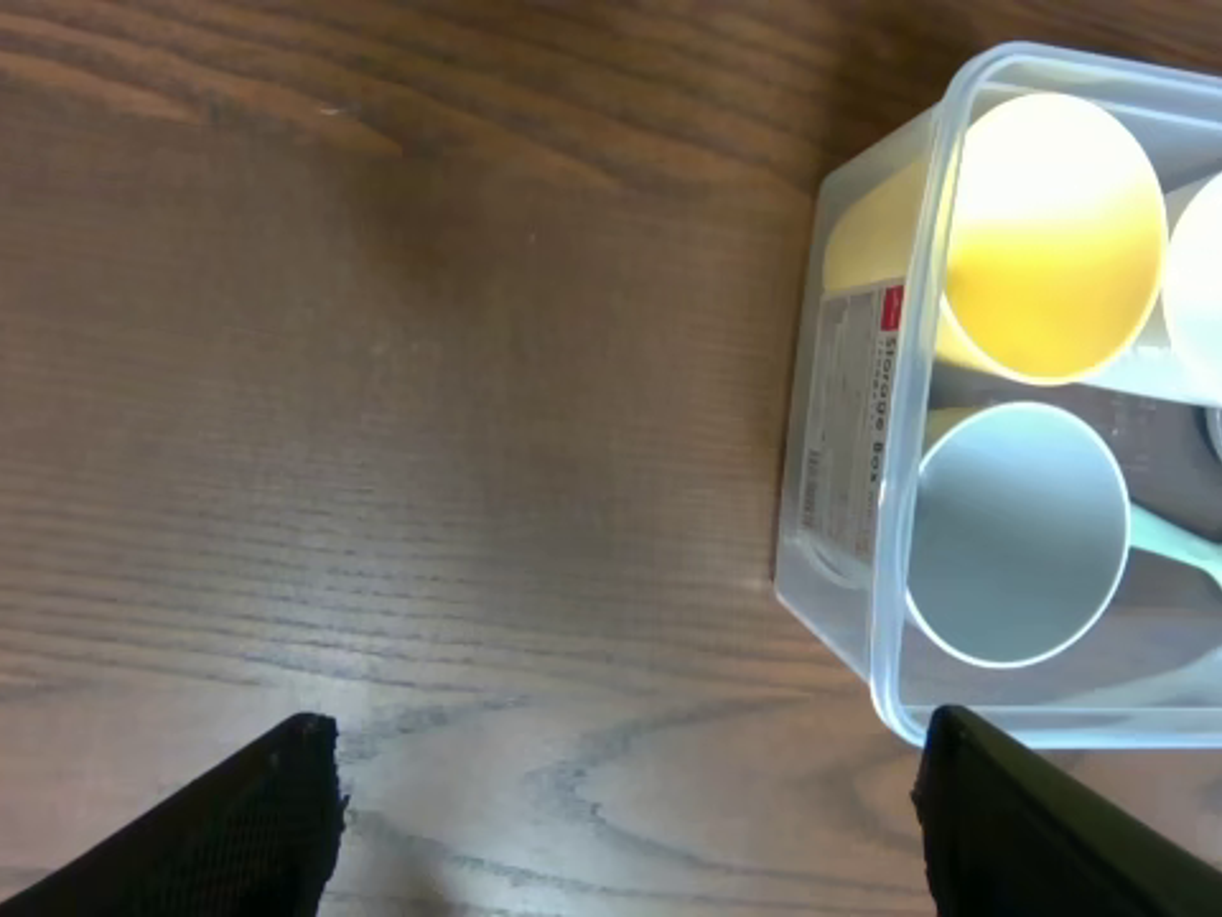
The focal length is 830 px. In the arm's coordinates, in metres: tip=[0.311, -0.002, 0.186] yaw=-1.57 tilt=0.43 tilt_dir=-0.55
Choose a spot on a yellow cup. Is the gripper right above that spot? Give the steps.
Yellow cup: at (1055, 253)
Spot straight below the gripper: (483, 518)
Offset right in the image ≈ 0.169 m
Offset up in the image ≈ 0.087 m
Image right, in the arm's axes = (cos(yaw), sin(yaw)) = (cos(-1.57), sin(-1.57)) = (0.001, -1.000)
Image up, in the arm's axes = (-sin(yaw), cos(yaw)) = (1.000, 0.001)
Move = offset right × image right + offset up × image up = 0.169 × (0.001, -1.000) + 0.087 × (1.000, 0.001) = (0.087, -0.169) m
Target = tip + move = (0.311, -0.002) + (0.087, -0.169) = (0.398, -0.171) m
Distance to move = √(0.087² + (-0.169)²) = 0.190 m
Lined up (within 0.02 m)? 0.190 ≥ 0.02, so no
